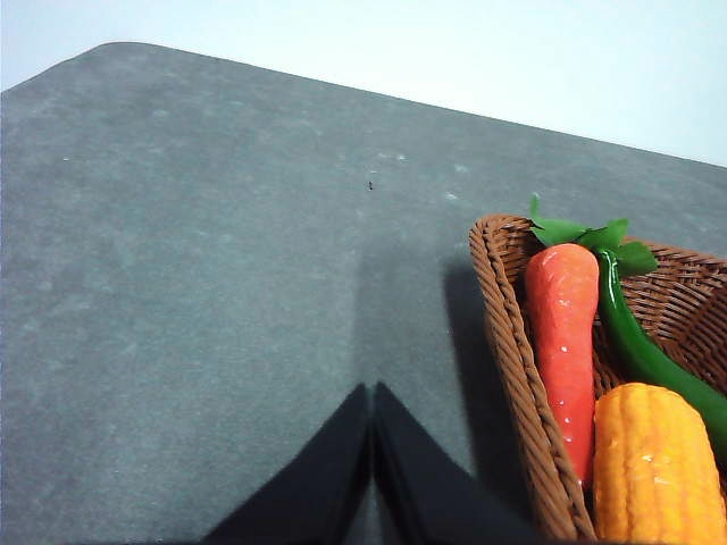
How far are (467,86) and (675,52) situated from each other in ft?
0.882

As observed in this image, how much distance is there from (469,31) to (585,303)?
500 millimetres

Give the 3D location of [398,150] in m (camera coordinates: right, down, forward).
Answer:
(0.022, -0.132, 0.561)

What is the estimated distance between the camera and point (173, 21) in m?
0.658

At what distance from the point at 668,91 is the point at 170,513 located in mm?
767

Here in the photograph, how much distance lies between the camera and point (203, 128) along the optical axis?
50.0 cm

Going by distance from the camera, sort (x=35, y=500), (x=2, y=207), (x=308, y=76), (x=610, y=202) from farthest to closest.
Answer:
(x=308, y=76)
(x=610, y=202)
(x=2, y=207)
(x=35, y=500)

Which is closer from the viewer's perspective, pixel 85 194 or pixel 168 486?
pixel 168 486

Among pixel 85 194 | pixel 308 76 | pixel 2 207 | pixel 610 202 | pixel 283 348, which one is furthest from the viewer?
pixel 308 76

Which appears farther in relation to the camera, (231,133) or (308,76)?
(308,76)

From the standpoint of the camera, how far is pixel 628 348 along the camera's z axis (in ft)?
0.980

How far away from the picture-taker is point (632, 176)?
2.130 feet

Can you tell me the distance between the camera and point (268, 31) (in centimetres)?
66.5

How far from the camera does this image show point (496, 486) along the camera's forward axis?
0.244m

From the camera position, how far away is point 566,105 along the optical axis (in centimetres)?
71.6

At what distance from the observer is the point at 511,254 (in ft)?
1.085

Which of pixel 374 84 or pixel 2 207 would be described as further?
pixel 374 84

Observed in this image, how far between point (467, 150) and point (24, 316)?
1.557 feet

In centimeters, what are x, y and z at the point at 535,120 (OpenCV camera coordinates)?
(22.2, -21.3, 73.1)

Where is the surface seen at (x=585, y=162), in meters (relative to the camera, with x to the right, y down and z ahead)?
(0.262, -0.138, 0.656)

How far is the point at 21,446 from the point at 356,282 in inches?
8.01

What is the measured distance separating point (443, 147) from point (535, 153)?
130 mm

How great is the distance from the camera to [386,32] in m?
0.665
